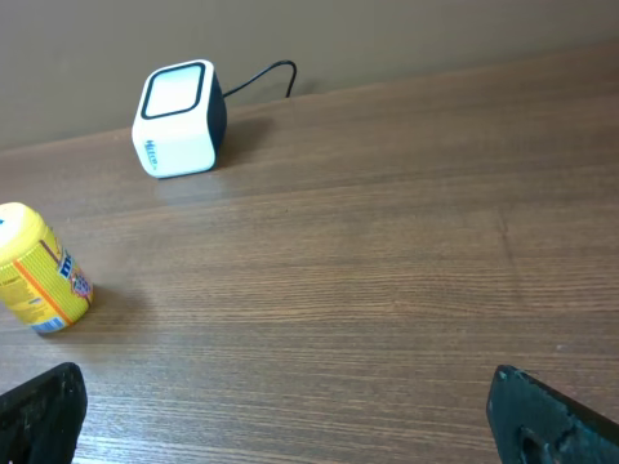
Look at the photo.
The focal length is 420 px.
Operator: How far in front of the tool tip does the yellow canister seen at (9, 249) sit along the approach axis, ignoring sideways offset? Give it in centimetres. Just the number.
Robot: 17.2
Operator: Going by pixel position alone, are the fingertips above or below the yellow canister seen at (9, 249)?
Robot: below
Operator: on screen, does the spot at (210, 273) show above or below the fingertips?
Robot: above
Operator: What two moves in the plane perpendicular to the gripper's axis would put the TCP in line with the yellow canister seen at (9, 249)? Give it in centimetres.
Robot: left 18.5; down 5.4
